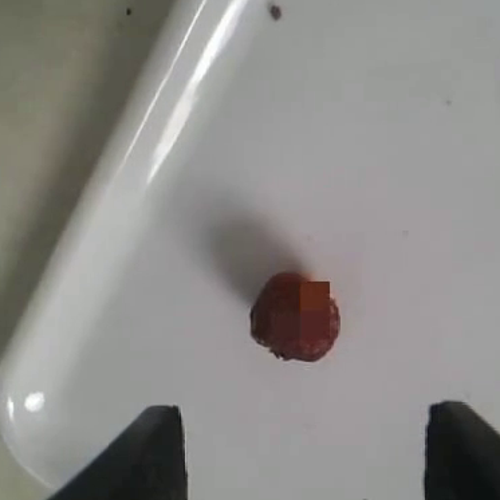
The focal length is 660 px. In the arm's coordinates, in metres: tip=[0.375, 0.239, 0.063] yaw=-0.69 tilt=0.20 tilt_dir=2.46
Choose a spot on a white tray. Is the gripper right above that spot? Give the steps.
White tray: at (413, 137)
Where the gripper would land: (354, 296)
Offset right in the image: about 0.013 m
Offset up in the image: about 0.046 m
Image right, in the arm's axes = (cos(yaw), sin(yaw)) = (cos(-0.69), sin(-0.69)) = (0.771, -0.637)
Image up, in the arm's axes = (-sin(yaw), cos(yaw)) = (0.637, 0.771)
Move = offset right * image right + offset up * image up = 0.013 * (0.771, -0.637) + 0.046 * (0.637, 0.771) = (0.039, 0.027) m
New position = tip + move = (0.375, 0.239) + (0.039, 0.027) = (0.414, 0.266) m
Length of the move = sqrt(0.039^2 + 0.027^2) = 0.047 m
Lined up (within 0.02 m)? 0.047 >= 0.02, so no
